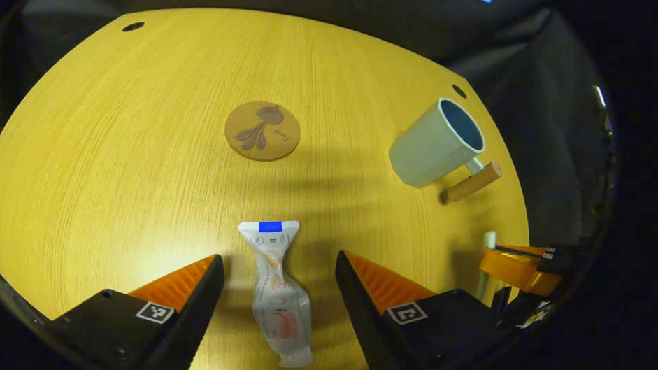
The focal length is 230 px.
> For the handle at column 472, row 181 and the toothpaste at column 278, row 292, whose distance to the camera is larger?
The more distant is the handle.
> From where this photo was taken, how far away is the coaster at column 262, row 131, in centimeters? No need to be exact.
It's 22 cm away.
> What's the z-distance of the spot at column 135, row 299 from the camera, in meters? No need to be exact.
About 0.06 m from the camera.
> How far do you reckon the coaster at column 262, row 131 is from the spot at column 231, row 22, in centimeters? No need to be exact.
That's roughly 35 cm.
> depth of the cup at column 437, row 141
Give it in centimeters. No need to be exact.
20 cm or so.
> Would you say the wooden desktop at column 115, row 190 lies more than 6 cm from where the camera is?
Yep
